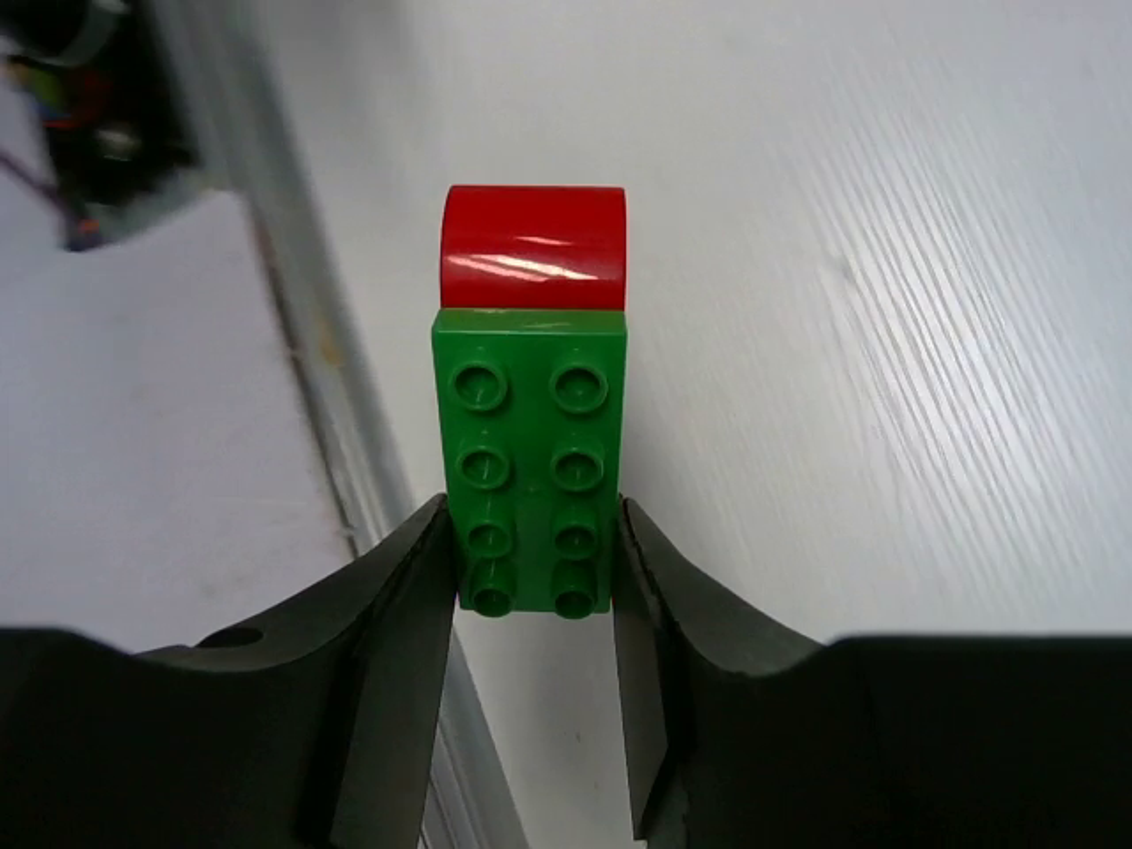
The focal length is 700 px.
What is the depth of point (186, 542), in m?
0.364
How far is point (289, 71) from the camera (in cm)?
34.9
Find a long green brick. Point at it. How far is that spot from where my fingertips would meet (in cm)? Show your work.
Where the fingertips would meet: at (537, 512), depth ~ 14.9 cm
Long green brick: at (527, 379), depth ~ 11.6 cm
Forward = object depth - fingertip depth = 11.6 - 14.9 = -3.3 cm
Right of the fingertips ~ 0.0 cm
Down from the fingertips ~ -2.6 cm
Distance = sqrt(forward**2 + right**2 + down**2) = sqrt((-3.3)**2 + 0.0**2 + (-2.6)**2) = 4.2 cm
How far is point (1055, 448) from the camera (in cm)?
24.2
